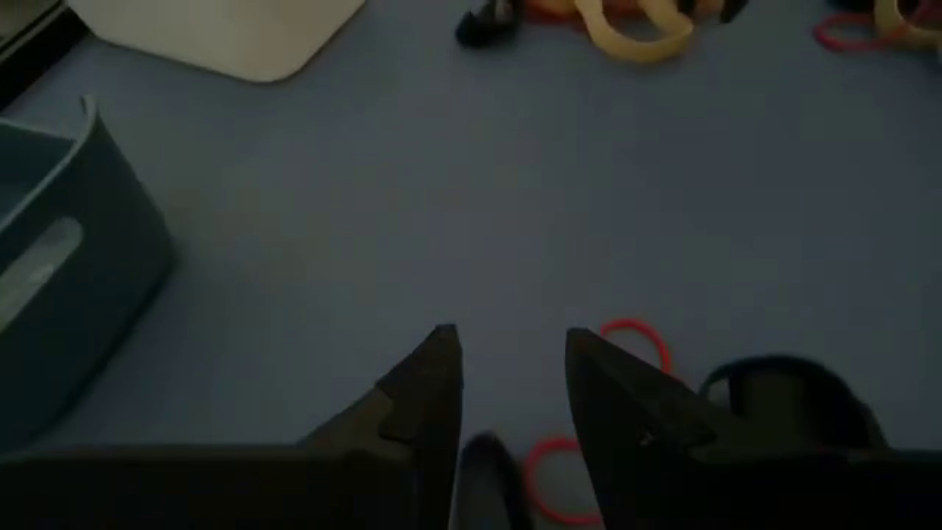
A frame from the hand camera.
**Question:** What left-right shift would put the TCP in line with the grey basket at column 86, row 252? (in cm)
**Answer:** 15.9 centimeters to the left

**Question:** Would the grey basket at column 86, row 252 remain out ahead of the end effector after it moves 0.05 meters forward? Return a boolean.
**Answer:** true

